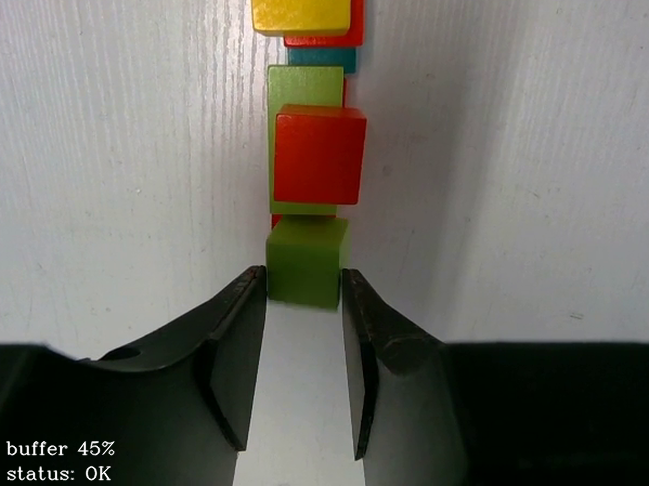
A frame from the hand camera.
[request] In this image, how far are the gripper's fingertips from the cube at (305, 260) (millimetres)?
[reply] 15 mm
